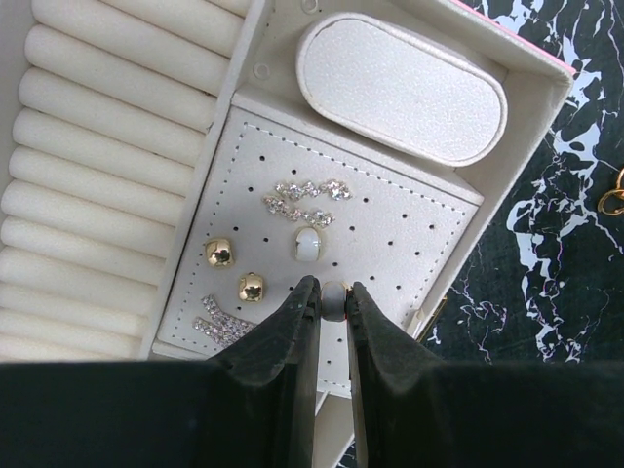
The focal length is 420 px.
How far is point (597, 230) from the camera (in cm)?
26.6
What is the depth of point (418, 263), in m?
0.17
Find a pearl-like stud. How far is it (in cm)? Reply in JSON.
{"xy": [307, 244], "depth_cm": 15.8}
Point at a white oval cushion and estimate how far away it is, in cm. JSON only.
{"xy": [402, 88], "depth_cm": 13.1}
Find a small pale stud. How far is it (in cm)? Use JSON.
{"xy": [333, 301], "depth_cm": 13.7}
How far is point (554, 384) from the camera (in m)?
0.03
